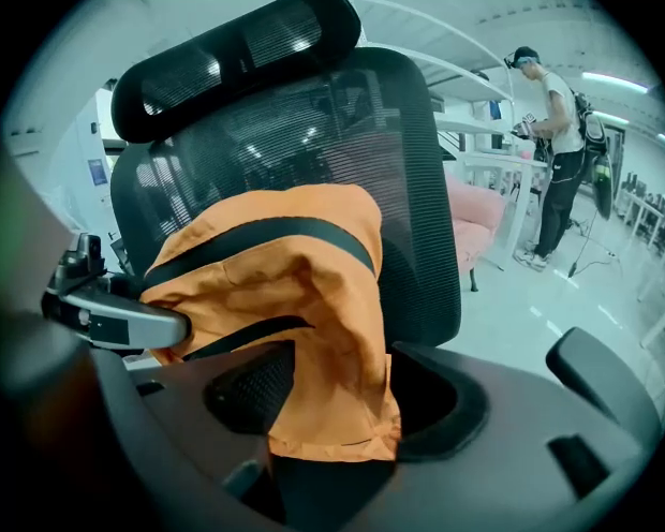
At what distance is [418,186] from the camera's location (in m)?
0.18

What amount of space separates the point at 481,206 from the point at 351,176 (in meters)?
0.74

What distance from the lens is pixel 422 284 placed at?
20.3cm

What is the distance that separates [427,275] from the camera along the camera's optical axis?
0.20m

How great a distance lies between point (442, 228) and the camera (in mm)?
179

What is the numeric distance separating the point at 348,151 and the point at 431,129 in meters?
0.12

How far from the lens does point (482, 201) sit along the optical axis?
1.771 feet

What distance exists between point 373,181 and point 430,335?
0.819 ft

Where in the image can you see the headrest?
(237, 60)

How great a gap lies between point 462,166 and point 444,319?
1374 mm

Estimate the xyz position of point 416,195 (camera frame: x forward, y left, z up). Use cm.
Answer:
(18.2, -10.6, 8.9)

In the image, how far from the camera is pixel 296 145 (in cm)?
18.8

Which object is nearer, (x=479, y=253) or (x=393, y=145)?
(x=393, y=145)

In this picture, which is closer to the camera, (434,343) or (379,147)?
(379,147)

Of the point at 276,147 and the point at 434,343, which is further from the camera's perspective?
the point at 434,343

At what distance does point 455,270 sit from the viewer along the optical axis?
184 millimetres

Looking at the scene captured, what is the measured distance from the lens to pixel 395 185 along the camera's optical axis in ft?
0.63

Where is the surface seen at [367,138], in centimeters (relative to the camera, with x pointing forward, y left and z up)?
(17.9, -4.5, 16.8)
